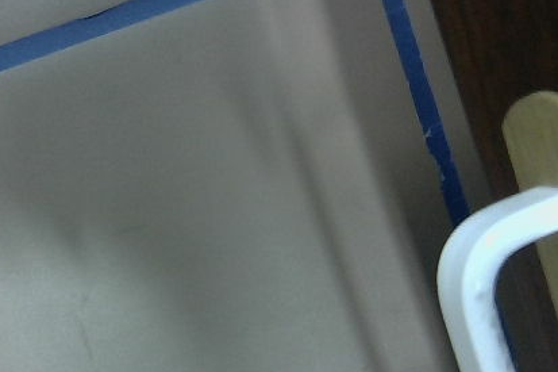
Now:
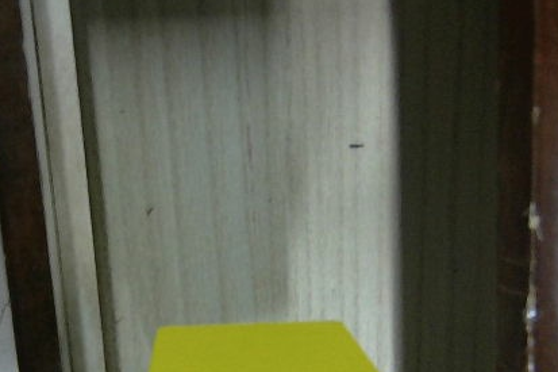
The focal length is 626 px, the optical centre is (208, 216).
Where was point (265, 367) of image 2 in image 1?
out of view
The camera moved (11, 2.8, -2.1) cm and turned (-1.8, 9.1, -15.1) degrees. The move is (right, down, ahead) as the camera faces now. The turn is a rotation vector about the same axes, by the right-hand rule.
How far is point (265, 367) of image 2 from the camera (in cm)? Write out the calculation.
Match in image 1: out of view, so can't triangulate
Estimated depth ≈ 14.2 cm
